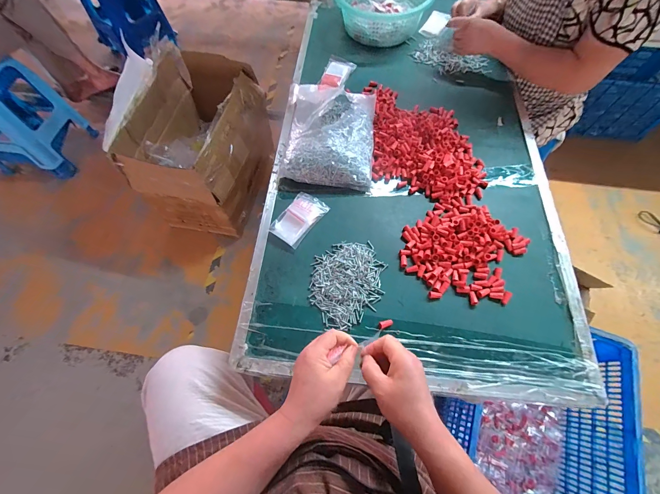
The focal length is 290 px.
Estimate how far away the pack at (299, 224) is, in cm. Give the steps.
Opposite edges: (317, 198), (280, 240)
Physical size ≈ 11.4 cm
Apparent size = √((317 - 280)² + (240 - 198)²) = 56 px
Distance from the camera = focal length · physical size / apparent size = 290 · 11.4 / 56 = 59.0 cm
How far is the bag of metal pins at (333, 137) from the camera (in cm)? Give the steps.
Opposite edges: (337, 88), (324, 186)
Physical size ≈ 22.7 cm
Apparent size = √((337 - 324)² + (186 - 88)²) = 99 px
Distance from the camera = focal length · physical size / apparent size = 290 · 22.7 / 99 = 66.5 cm
